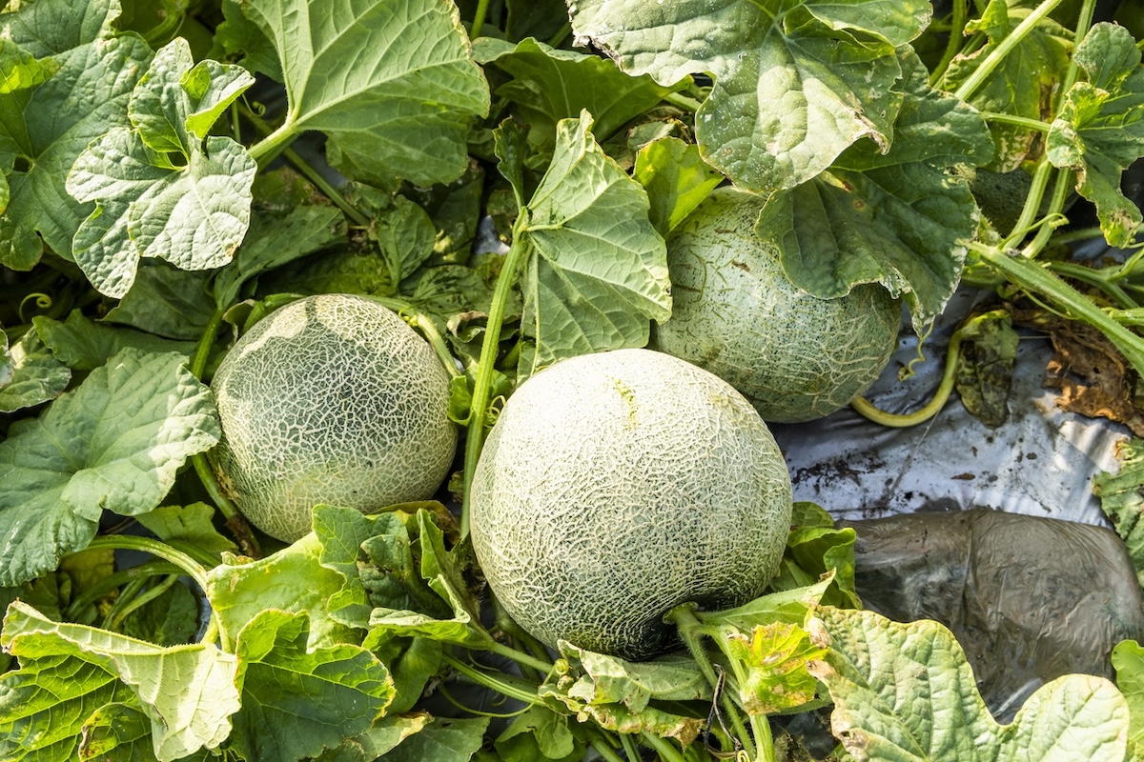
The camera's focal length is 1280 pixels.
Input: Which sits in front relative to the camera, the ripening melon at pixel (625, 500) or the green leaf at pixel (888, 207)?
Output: The ripening melon is nearer.
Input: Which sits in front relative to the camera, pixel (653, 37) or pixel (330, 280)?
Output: Pixel (653, 37) is nearer.
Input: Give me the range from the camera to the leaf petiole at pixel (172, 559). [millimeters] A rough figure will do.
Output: That's 628 millimeters.
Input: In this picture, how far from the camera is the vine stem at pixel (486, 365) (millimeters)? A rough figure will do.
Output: The depth is 650 millimeters.
